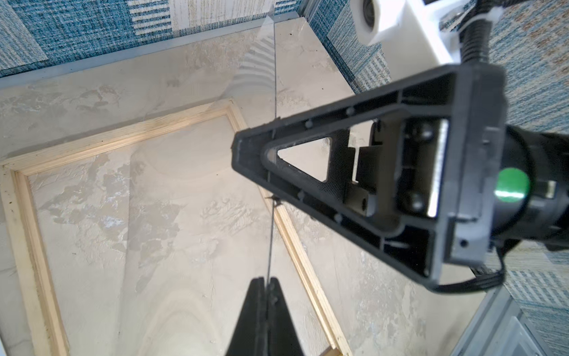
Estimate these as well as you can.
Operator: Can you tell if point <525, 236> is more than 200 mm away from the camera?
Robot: No
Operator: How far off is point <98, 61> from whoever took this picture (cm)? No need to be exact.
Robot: About 36 cm
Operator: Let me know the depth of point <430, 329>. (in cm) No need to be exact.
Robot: About 44 cm
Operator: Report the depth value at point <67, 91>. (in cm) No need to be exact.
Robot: About 32 cm
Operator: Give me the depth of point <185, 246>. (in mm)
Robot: About 327 mm
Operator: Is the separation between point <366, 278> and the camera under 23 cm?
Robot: No
